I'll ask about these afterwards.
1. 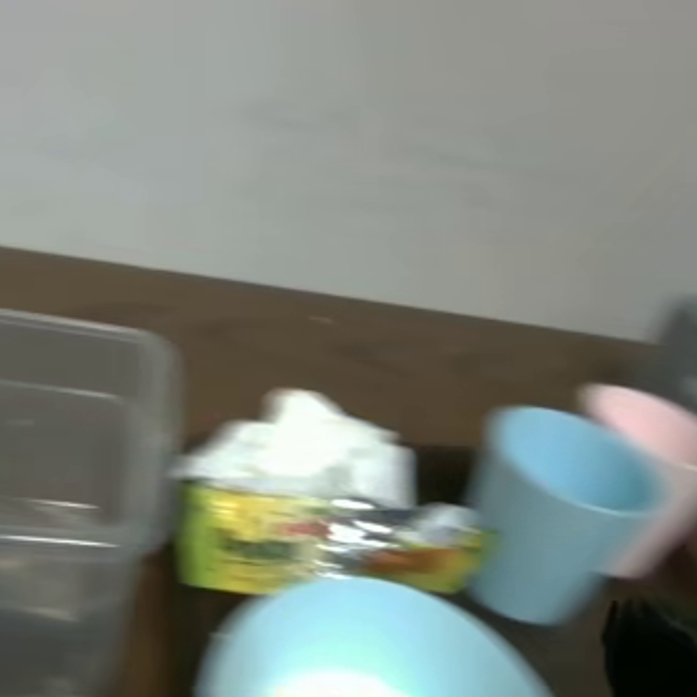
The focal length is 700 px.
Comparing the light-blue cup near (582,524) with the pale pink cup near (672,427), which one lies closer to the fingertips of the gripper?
the light-blue cup
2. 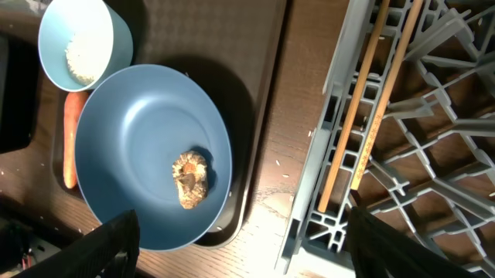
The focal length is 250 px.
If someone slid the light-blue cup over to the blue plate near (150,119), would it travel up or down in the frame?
down
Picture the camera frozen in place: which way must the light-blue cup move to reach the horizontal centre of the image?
right
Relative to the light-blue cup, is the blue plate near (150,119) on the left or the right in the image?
right
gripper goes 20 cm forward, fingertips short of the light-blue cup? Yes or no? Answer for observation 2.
yes
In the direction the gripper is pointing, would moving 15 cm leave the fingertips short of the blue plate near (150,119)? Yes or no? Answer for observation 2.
yes
